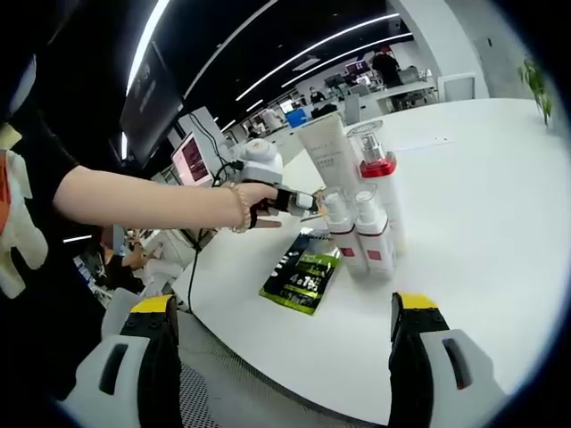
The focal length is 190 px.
<question>Tell me how far into the scene point <170, 91> sits, measured from the camera.</question>
<answer>0.449m</answer>
<question>Is the tall white tube located at <326, 152> further back in the scene than the red collar located at <375, 165>? (Y/N)</question>
<answer>Y</answer>
<question>If I'm looking through this camera, how far away is point <253, 300>?</question>
<answer>0.290m</answer>
<question>Checking: how far is point <202, 290> from my camera right now?</question>
<answer>0.391m</answer>
<question>Which is closer to the camera if you compare point <151, 149> and point <185, 291>?</question>
<answer>point <185, 291></answer>
<question>Can you tell if point <260, 206> is closer to the camera than point <219, 221>? (Y/N)</question>
<answer>N</answer>
<question>Could you work out the distance between the tall white tube located at <326, 152> and point <202, 290>?</question>
<answer>0.394m</answer>
